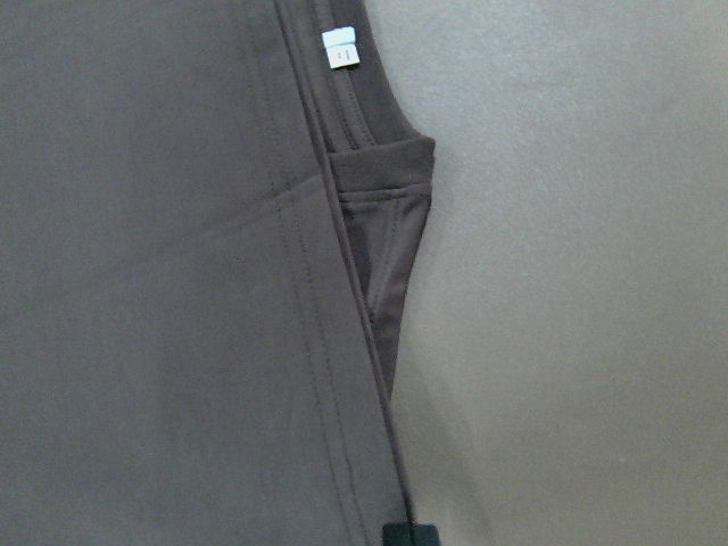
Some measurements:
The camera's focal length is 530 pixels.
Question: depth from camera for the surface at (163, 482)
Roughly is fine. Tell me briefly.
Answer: From where the picture was taken, the surface at (163, 482) is about 19 cm away.

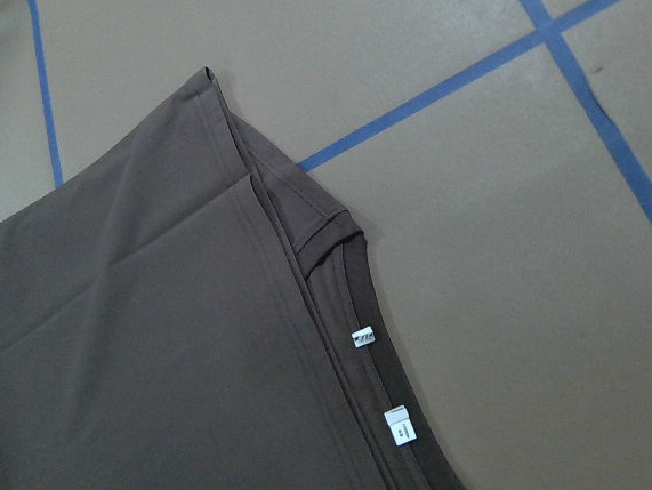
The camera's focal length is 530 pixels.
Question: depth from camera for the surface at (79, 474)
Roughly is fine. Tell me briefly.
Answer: From where the picture was taken, the surface at (79, 474) is about 39 cm away.

